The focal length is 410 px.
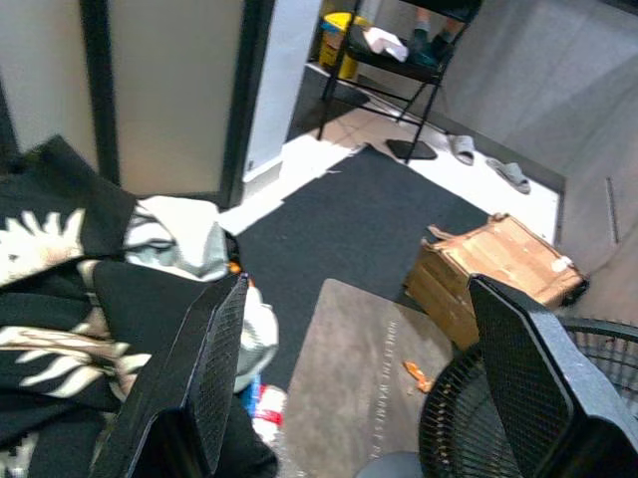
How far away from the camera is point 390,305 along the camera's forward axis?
107.3 centimetres

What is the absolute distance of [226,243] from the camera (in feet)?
1.13

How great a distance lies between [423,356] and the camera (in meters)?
0.98

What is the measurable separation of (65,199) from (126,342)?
113 millimetres

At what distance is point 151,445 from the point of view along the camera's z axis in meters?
0.06

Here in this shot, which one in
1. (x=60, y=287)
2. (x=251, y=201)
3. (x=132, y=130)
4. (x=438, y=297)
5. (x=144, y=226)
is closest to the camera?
(x=60, y=287)

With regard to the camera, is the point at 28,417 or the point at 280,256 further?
the point at 280,256

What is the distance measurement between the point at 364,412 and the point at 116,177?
0.75 m

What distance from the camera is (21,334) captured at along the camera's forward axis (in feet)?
0.66

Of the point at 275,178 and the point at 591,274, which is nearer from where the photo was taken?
the point at 591,274

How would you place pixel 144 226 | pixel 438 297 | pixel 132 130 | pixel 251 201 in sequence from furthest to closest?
pixel 251 201, pixel 438 297, pixel 132 130, pixel 144 226

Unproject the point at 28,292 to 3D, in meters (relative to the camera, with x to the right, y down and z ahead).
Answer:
(-0.157, 0.030, 0.217)

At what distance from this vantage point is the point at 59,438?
7.22 inches

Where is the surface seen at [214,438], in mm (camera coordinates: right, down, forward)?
(-20, 40, 79)

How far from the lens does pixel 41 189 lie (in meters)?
0.26

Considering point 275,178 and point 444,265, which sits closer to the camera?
point 444,265

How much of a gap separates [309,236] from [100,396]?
981 mm

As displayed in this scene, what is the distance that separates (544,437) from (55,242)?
0.839 ft

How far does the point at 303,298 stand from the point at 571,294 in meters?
0.69

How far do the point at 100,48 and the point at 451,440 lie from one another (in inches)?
33.67

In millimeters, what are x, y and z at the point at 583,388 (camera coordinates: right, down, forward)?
(44, 26, 68)

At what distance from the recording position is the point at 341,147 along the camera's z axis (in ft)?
5.18

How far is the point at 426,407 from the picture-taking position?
460 mm
